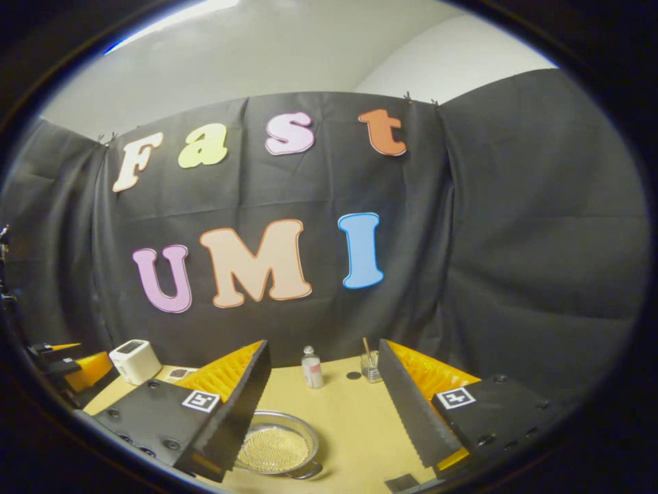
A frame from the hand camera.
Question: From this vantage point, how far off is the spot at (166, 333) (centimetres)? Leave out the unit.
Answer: 66.3

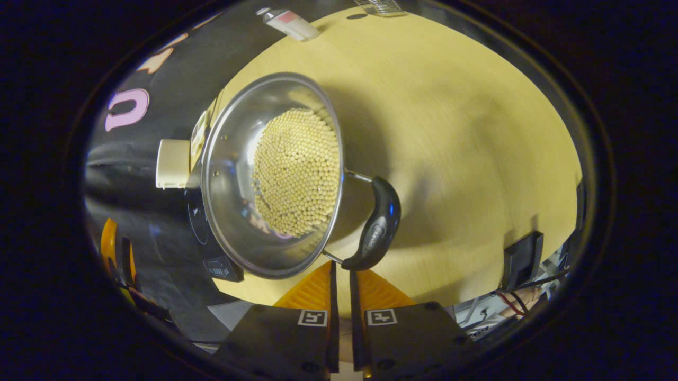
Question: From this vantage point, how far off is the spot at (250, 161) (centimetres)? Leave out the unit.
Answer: 26.0

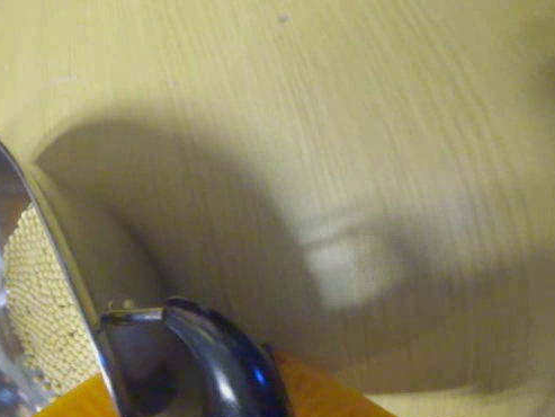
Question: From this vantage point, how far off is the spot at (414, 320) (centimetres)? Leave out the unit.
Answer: 12.5

